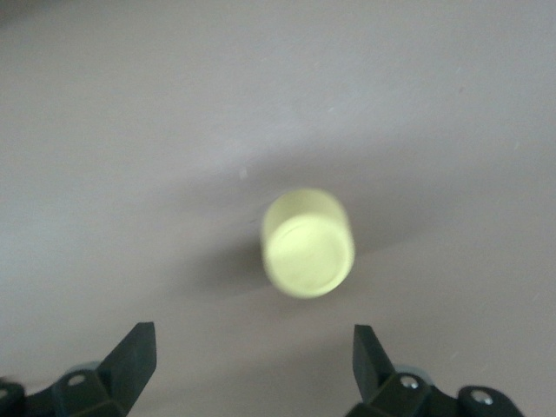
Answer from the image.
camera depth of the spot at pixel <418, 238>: 30 cm
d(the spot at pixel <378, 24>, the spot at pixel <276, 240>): 20 cm
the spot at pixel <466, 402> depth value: 9 cm
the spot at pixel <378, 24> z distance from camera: 27 cm
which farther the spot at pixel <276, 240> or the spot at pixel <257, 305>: the spot at pixel <257, 305>
